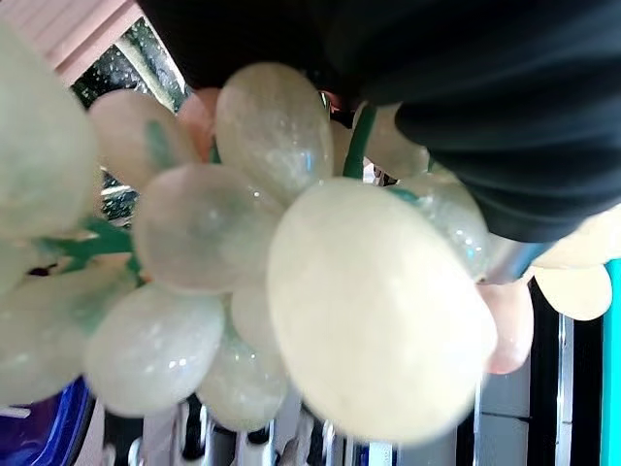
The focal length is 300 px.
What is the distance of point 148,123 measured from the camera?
6.1 centimetres

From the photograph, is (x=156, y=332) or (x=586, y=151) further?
(x=156, y=332)

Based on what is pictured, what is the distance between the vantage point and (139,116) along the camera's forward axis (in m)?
0.06

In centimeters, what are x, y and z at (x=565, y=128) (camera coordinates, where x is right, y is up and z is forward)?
(3.6, 1.8, 4.4)

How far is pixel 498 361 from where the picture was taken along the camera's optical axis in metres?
0.08

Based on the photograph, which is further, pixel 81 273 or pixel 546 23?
pixel 81 273

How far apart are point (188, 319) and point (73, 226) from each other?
1.18 inches

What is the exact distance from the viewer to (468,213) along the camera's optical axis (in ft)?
0.21

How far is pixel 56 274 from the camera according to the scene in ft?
0.21

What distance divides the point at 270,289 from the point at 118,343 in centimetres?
3.5

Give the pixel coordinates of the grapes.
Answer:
(369, 310)

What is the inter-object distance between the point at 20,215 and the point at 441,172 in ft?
0.27

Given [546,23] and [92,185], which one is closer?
[546,23]

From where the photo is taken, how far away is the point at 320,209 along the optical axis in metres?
0.06

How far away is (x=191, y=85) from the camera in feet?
0.24

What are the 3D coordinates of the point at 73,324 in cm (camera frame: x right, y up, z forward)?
(-5.0, -1.5, 6.3)

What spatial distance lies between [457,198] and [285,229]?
3.6 cm

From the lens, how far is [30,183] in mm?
52
